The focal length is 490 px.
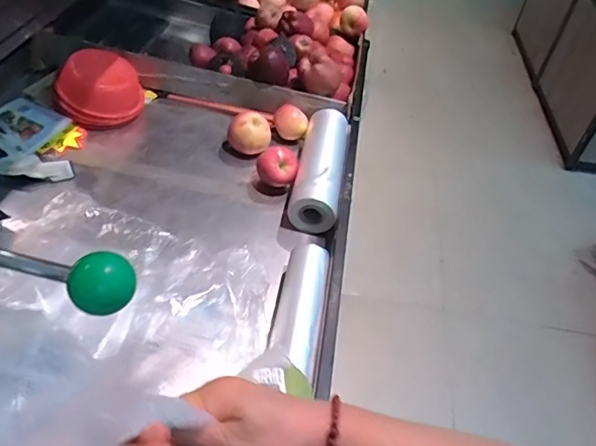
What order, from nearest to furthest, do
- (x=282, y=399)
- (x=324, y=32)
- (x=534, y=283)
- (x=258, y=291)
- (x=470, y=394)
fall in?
(x=282, y=399)
(x=258, y=291)
(x=324, y=32)
(x=470, y=394)
(x=534, y=283)

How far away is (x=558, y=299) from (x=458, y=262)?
0.359 metres

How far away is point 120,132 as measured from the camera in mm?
1013

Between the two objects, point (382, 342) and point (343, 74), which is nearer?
point (343, 74)

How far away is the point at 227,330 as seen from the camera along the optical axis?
705 millimetres

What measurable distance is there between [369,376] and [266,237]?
3.165 ft

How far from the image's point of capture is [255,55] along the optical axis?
1066 mm

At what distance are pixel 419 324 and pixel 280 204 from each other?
953 mm

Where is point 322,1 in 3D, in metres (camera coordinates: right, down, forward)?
(0.073, -0.650, 1.441)

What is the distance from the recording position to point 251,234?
89.7cm

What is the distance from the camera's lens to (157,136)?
1.031 m

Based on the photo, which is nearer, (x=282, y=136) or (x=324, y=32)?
(x=282, y=136)

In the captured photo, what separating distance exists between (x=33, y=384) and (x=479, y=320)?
5.403 ft

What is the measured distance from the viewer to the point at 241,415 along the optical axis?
0.348 metres

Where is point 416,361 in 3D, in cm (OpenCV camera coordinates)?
(40.5, 47.5, 167.8)

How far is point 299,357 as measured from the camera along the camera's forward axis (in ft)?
2.218

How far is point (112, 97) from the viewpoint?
3.150 feet

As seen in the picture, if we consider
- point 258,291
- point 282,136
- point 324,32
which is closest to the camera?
point 258,291

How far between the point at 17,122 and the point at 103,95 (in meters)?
0.167

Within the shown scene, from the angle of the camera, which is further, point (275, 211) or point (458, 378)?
point (458, 378)

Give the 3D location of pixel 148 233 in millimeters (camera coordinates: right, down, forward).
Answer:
(-251, 18, 823)

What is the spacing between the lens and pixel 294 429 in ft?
1.150

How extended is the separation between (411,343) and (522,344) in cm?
36.8
